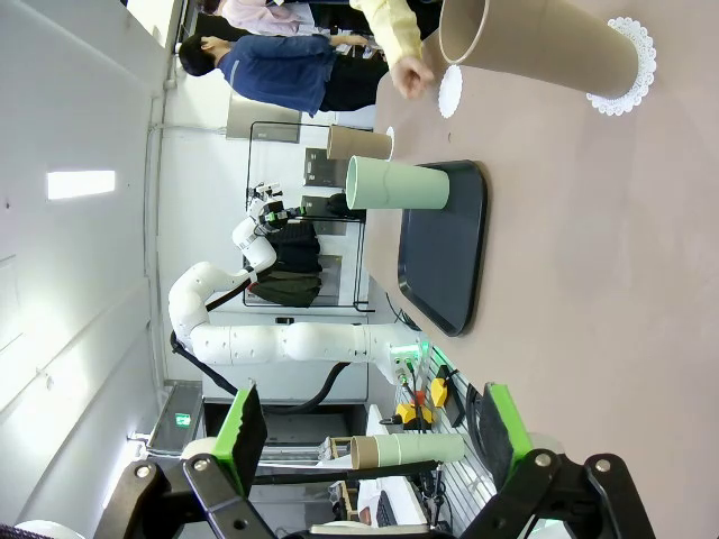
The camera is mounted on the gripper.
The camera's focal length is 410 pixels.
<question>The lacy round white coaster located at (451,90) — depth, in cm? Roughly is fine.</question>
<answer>Roughly 63 cm.</answer>
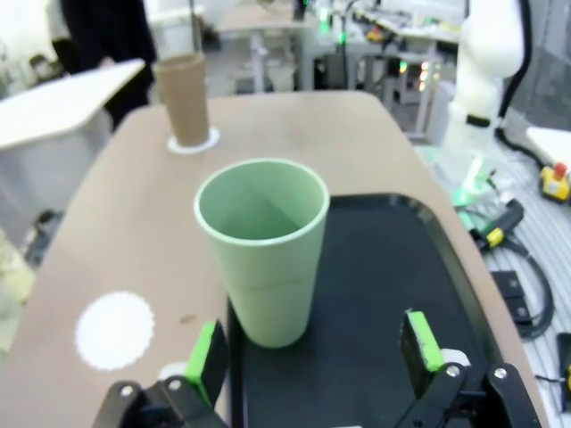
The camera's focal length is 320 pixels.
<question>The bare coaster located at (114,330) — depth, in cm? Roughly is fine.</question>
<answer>Roughly 30 cm.</answer>
